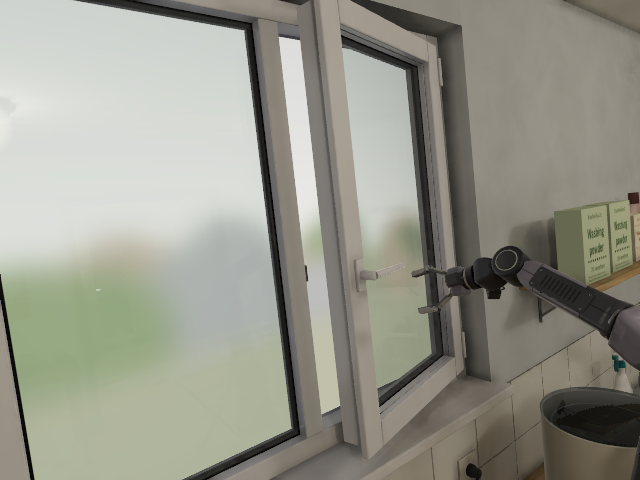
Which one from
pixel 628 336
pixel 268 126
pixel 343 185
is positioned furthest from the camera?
pixel 268 126

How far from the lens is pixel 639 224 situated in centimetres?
154.8

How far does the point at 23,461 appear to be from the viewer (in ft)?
2.204

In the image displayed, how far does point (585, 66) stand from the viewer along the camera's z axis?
1700 mm

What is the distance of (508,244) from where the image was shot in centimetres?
135.6

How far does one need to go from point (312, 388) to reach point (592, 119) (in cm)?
160.6

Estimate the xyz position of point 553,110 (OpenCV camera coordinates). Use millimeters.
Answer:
(857, -475, 1539)

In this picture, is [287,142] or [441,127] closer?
[287,142]

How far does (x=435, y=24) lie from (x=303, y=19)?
49.7cm

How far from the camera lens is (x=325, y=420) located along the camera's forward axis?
3.515 feet

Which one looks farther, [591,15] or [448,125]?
[591,15]

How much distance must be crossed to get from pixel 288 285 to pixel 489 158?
768 millimetres

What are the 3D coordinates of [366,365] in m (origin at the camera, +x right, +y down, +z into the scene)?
(0.101, 0.271, 0.907)

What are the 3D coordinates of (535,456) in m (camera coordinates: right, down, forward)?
(0.739, 0.743, 1.439)

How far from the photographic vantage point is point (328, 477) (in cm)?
92.1

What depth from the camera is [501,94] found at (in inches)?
52.65

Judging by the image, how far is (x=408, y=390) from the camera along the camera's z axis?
1083 mm

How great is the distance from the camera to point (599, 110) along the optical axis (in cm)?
177.7

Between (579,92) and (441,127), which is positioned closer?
(441,127)

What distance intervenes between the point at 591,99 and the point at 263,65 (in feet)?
4.897

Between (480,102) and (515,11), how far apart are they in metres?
0.396

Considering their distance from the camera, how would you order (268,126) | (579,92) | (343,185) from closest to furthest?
(343,185) < (268,126) < (579,92)

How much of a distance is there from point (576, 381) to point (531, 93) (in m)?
1.100
